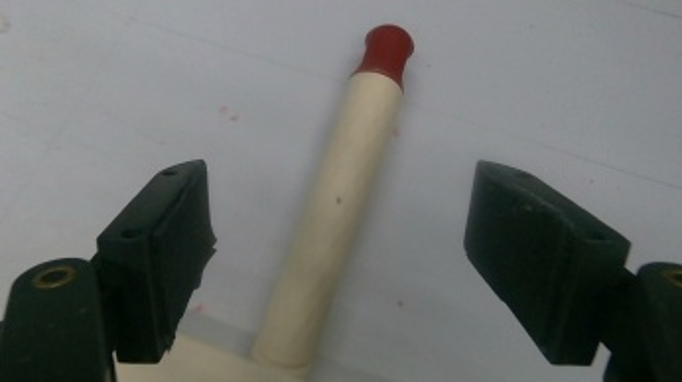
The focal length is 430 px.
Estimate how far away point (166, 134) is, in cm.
18.1
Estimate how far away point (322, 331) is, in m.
0.152
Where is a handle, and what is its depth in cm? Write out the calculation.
Position in the image: (322, 245)
Opposite edges: (312, 189), (364, 207)
Size in the image = √((364 - 312)² + (207 - 189)²) = 55 px
Physical size ≈ 2.1 cm
Distance from the camera = focal length × physical size / size in the image = 430 × 2.1 / 55 = 16.4 cm
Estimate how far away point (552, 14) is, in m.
0.218
